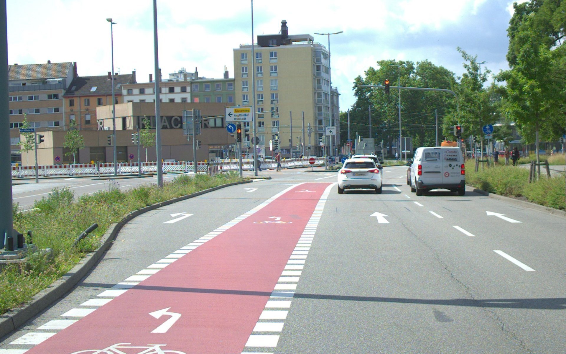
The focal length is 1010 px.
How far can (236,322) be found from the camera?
917 cm

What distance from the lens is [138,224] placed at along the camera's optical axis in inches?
897

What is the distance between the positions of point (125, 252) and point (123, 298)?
495 cm

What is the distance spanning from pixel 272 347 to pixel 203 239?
10359mm

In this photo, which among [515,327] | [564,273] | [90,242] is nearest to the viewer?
[515,327]

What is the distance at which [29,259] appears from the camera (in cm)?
1181

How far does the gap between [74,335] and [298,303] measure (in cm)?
270

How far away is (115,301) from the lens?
10572mm

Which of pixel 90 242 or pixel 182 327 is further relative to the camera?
pixel 90 242

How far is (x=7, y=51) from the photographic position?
12161 millimetres

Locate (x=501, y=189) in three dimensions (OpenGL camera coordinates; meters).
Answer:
(8.25, -0.60, -37.83)

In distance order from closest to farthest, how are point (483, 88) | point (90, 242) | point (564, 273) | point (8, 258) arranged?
point (8, 258) < point (564, 273) < point (90, 242) < point (483, 88)

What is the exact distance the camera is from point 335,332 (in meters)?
8.66

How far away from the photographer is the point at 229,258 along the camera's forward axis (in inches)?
589

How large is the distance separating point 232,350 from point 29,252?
16.3 feet

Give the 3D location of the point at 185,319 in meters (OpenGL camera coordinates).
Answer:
(-0.89, -1.35, -9.38)

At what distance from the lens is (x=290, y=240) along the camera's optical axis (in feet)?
60.0

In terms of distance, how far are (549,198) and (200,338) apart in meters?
21.6

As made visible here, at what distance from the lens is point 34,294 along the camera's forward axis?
32.0 feet

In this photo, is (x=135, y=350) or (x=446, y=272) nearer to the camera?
(x=135, y=350)

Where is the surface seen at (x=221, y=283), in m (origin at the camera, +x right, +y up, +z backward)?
(-0.71, -1.30, -12.00)

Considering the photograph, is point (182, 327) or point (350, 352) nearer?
point (350, 352)

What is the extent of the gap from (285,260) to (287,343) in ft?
21.6
